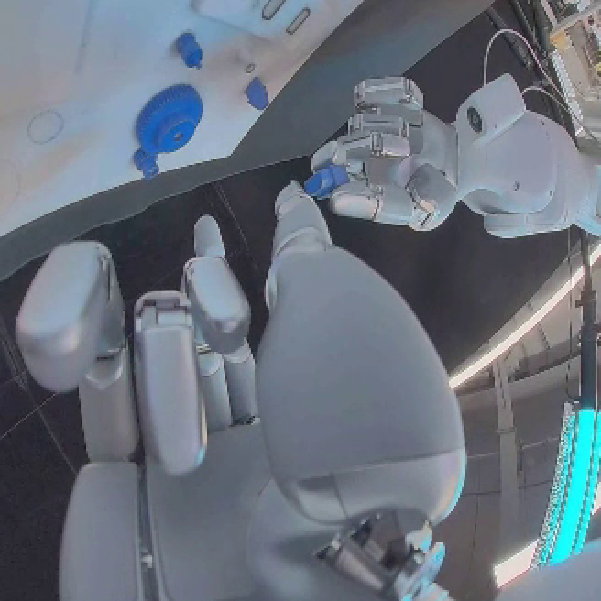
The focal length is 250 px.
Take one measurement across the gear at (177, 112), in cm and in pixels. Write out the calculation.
Real span ≈ 5.8 cm
Opposite edges: (141, 148), (197, 93)
Apparent span = √((197 - 141)² + (148 - 93)²) = 78 px
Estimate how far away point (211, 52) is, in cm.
15.4
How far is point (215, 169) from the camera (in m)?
0.371
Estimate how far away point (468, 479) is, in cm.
176.0
